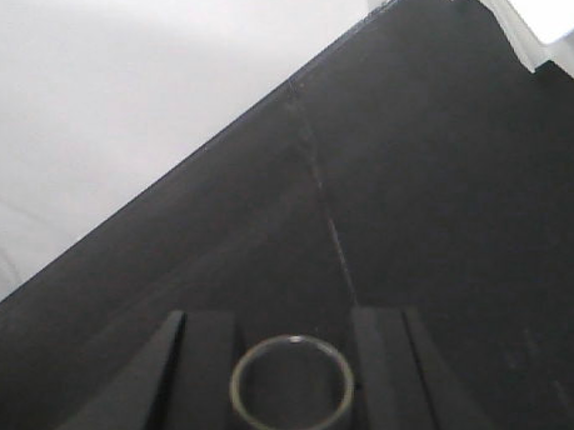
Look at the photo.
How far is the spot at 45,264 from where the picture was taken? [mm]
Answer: about 679 millimetres
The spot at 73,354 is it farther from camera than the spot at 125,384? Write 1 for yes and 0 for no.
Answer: 1
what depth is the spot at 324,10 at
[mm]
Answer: about 550 millimetres
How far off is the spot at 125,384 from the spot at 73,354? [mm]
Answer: about 506 millimetres
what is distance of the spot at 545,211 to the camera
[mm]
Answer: about 310 millimetres
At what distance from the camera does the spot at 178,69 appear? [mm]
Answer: about 567 millimetres
